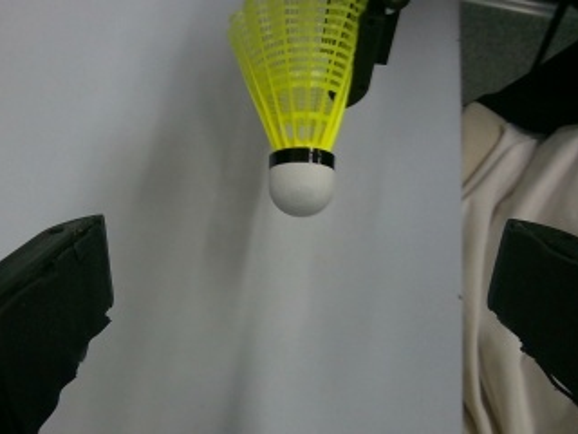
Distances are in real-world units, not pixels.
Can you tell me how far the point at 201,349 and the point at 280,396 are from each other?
0.052m

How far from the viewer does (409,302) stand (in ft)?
0.810

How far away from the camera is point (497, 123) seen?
38.0 cm

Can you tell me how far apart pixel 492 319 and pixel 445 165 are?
0.111m

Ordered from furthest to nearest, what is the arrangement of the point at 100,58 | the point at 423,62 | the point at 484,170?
1. the point at 484,170
2. the point at 423,62
3. the point at 100,58

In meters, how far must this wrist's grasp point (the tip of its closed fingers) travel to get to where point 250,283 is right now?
0.132

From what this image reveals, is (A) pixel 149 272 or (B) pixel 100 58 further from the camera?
(B) pixel 100 58

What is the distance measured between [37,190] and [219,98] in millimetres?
136

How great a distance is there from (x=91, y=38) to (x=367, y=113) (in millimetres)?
212

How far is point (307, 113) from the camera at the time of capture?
0.149m

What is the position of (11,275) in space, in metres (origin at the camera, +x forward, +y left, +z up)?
(0.061, 0.046, -0.010)

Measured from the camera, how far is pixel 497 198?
1.060 ft

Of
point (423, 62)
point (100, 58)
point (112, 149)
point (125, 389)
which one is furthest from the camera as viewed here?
point (423, 62)

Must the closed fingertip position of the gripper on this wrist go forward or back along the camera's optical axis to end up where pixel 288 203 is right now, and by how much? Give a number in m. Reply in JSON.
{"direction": "forward", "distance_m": 0.036}

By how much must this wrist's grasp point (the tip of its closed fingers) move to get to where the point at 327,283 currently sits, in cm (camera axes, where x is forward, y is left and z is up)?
(13.1, -2.1, -3.3)

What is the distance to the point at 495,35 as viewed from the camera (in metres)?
1.128

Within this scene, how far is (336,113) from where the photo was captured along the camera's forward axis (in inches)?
6.02

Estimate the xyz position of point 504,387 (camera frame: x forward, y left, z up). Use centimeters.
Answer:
(26.7, -14.2, -11.3)

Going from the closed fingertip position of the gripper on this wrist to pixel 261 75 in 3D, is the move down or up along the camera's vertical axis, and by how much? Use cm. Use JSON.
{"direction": "up", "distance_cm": 6.3}

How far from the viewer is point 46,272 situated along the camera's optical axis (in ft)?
0.215

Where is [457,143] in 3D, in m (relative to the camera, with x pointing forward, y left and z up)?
(0.288, -0.120, 0.052)

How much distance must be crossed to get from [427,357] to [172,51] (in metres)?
0.271

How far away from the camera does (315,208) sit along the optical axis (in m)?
0.152

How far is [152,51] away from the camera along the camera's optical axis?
0.934 ft

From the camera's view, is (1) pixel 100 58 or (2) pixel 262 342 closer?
(2) pixel 262 342

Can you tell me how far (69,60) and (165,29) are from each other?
0.074m

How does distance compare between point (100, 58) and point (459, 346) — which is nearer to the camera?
point (459, 346)
